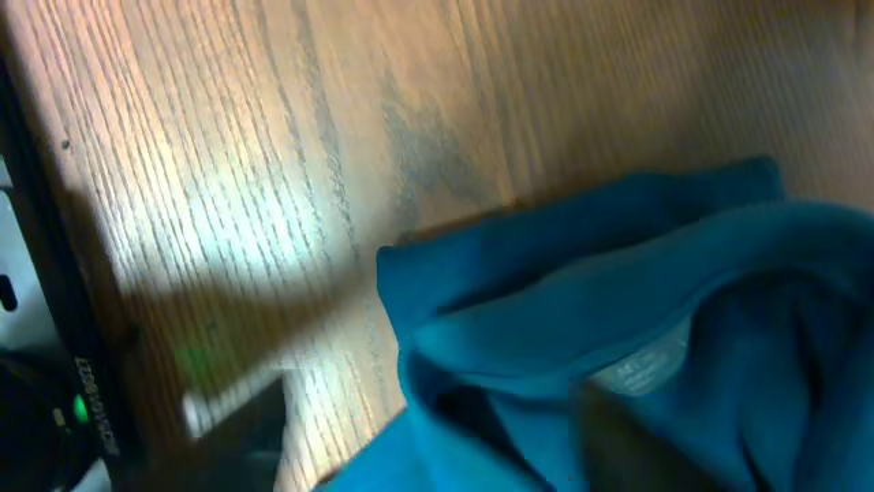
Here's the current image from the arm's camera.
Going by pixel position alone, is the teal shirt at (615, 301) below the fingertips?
no
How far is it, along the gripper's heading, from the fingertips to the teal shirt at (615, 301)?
approximately 67 millimetres
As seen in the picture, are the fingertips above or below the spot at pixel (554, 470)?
above
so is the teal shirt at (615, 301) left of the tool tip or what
no
